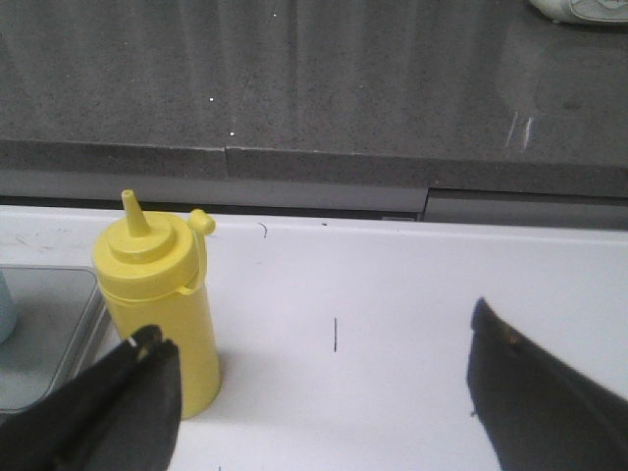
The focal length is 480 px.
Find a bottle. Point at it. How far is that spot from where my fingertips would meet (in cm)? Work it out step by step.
Where the fingertips would meet: pixel (323, 356), depth ≈ 11.7 cm
Bottle: pixel (151, 254), depth ≈ 27.5 cm
Ahead = object depth − fingertip depth = 27.5 − 11.7 = 15.8 cm
Right of the fingertips ≈ -9.3 cm
Down from the fingertips ≈ -1.5 cm
Straight-line distance = √(ahead² + right² + down²) = √(15.8² + (-9.3)² + (-1.5)²) = 18.4 cm
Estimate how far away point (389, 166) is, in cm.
50.6
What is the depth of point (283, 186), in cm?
54.1
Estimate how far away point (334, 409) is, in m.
0.386
